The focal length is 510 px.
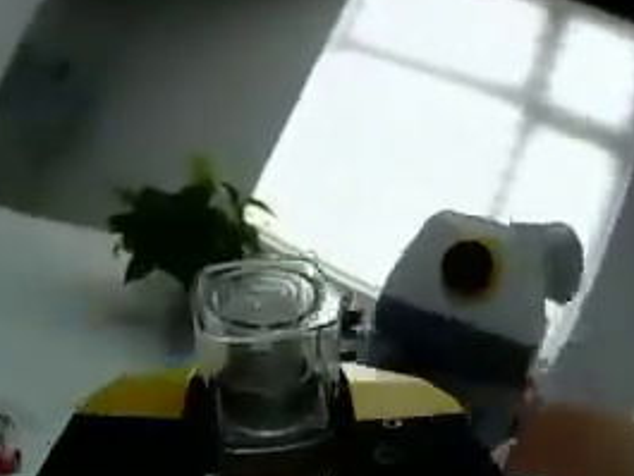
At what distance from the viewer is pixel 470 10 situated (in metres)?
2.387

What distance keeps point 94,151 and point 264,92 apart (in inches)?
44.41

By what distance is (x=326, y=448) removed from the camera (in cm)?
10.7

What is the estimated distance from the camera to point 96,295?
1053 mm

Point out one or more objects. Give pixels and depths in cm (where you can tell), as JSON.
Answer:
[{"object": "clear bottle", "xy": [269, 391]}, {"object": "potted plant", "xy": [185, 228], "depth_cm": 106.8}]

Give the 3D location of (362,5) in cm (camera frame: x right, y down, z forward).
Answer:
(27.3, -124.6, 255.1)

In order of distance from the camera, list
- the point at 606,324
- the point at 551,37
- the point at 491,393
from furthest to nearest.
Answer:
the point at 551,37, the point at 606,324, the point at 491,393

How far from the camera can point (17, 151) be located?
117.86 inches

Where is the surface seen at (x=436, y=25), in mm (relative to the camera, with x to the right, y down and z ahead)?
(651, -1082, 2433)

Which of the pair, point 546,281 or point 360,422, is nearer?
point 360,422

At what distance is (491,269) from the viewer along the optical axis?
20.5 cm

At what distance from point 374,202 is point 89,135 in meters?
1.787

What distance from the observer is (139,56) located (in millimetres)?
2848

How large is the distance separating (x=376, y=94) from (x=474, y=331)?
7.956 ft

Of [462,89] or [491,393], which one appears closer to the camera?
[491,393]

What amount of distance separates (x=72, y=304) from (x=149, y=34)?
2.437 m

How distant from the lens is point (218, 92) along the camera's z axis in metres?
2.707

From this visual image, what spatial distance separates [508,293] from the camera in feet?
0.657
